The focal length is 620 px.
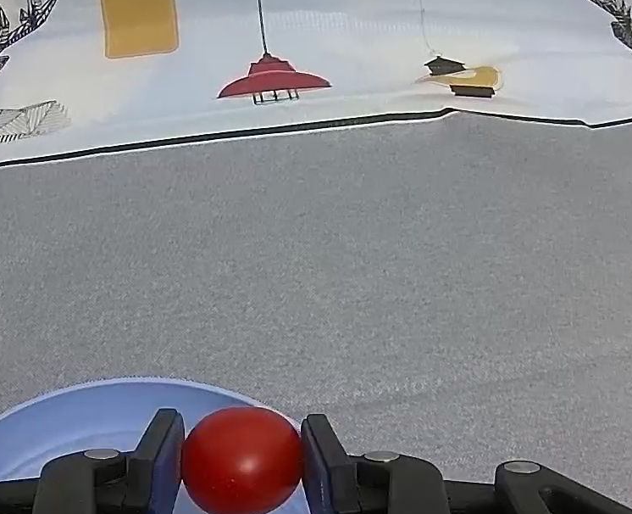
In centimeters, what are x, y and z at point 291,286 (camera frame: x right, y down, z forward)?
(-1.3, 1.5, 33.2)

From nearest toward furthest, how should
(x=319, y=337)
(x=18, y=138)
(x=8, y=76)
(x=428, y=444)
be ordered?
(x=428, y=444)
(x=319, y=337)
(x=18, y=138)
(x=8, y=76)

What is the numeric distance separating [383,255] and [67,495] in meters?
0.28

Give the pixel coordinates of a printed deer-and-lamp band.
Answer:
[250, 33]

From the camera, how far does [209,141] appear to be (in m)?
0.42

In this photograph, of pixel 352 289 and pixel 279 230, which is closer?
pixel 352 289

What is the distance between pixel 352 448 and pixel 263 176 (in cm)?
18.8

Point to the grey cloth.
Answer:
(335, 262)

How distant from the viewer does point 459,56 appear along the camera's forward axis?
19.90 inches

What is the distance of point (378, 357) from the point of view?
0.30 metres

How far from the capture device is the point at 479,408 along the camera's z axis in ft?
0.93

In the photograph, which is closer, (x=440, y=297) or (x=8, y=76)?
(x=440, y=297)

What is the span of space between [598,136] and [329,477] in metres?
0.41

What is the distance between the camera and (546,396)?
0.29 m

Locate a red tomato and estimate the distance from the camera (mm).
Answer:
(241, 463), 131 mm

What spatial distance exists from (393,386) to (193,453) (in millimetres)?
170

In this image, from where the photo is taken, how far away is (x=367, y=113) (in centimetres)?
43.7

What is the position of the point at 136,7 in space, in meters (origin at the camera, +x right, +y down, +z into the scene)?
(-0.144, -0.208, 0.485)

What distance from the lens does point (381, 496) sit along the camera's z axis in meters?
0.10

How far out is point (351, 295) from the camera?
0.33 meters
